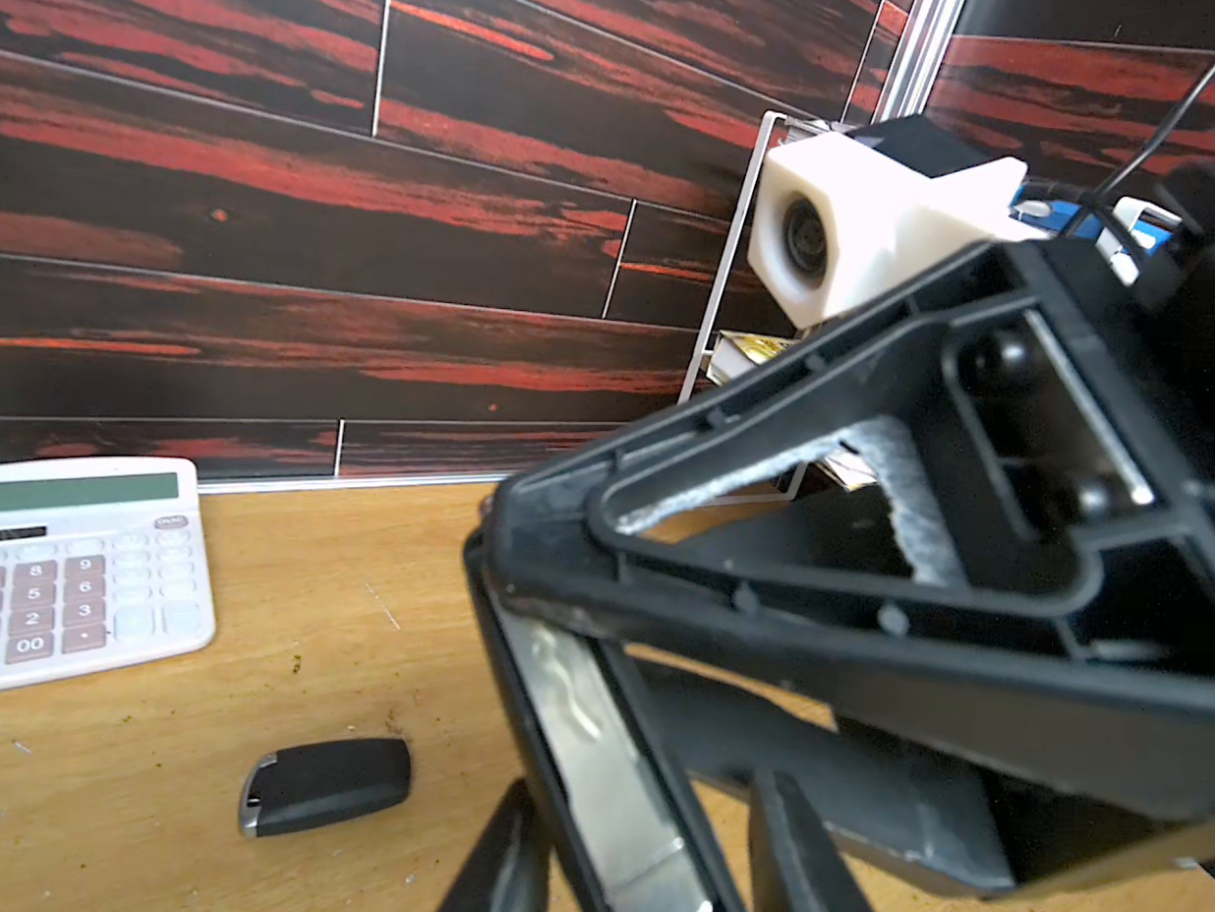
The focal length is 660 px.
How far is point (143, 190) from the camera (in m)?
0.434
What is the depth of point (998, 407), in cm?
8.7
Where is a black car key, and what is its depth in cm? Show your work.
Position in the image: (317, 784)
Edges: (316, 744), (331, 823)
Apparent span = √((331 − 316)² + (823 − 744)²) = 80 px
Real span ≈ 3.8 cm
Distance = focal length × real span / apparent span = 660 × 3.8 / 80 = 31.4 cm
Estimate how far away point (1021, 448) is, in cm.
8.3
